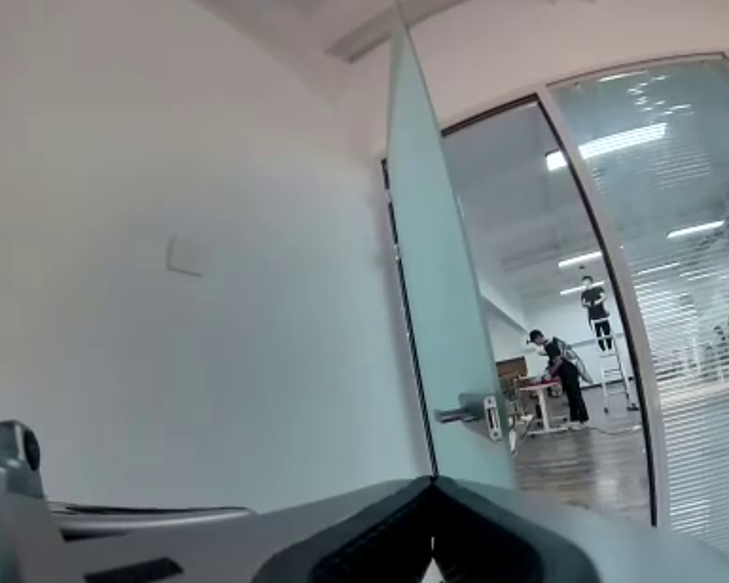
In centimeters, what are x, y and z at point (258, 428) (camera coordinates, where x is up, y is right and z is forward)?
(-33.5, -28.1, 67.7)

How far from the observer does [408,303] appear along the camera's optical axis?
4.413 feet

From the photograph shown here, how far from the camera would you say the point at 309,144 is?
119.7cm

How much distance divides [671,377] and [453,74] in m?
1.806

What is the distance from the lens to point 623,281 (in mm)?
749

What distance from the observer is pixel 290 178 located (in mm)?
1054

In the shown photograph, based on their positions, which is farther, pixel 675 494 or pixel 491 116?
pixel 491 116

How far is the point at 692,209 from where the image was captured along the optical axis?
62.5 centimetres

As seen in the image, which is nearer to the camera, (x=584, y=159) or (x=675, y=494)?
(x=675, y=494)

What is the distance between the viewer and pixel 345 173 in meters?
1.359

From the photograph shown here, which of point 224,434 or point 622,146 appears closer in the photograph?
point 224,434

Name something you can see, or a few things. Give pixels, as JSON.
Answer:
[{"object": "door", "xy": [423, 284]}]

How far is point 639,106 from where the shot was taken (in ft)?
2.613

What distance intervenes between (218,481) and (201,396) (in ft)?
0.636

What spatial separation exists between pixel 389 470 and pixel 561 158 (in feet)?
4.931

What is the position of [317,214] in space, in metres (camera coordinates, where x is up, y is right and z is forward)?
(0.292, -0.184, 1.116)

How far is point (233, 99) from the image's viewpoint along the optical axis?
92.2 centimetres

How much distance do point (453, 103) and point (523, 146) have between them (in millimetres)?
450
